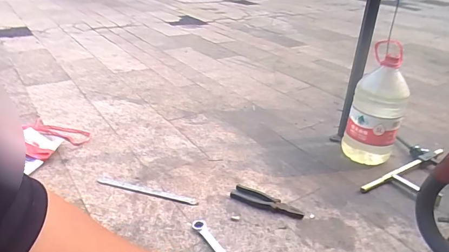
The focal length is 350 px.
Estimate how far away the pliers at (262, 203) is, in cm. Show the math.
Edge pixels: (233, 190), (303, 217)
True size parallel to the image plane ≈ 20.2 cm
Size in the image = √((303 − 233)² + (217 − 190)²) = 75 px
Distance = focal length × true size ÷ size in the image = 350 × 20.2 ÷ 75 = 94.3 cm
